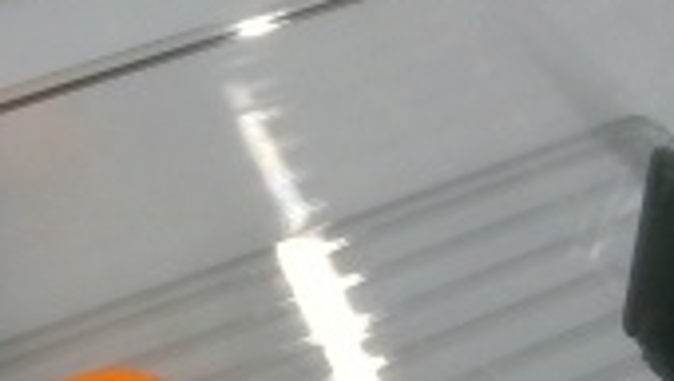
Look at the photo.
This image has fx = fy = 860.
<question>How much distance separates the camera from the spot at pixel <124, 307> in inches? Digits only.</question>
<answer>7.6</answer>
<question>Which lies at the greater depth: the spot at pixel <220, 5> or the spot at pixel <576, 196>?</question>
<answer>spot at pixel <220, 5></answer>
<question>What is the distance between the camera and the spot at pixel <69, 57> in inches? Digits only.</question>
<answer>9.5</answer>
